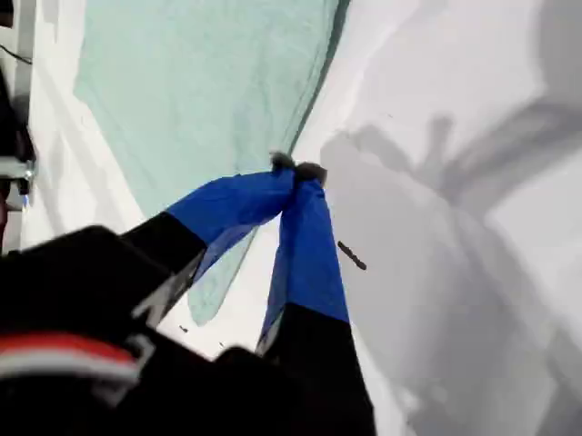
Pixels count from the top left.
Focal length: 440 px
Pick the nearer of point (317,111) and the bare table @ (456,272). bare table @ (456,272)
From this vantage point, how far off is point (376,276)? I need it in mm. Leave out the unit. 192
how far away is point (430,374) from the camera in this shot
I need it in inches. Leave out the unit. 7.1
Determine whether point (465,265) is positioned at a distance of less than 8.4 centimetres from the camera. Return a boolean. false
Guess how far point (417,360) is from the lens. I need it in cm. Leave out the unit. 18.3
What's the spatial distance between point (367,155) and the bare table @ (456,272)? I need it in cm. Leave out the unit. 5.8
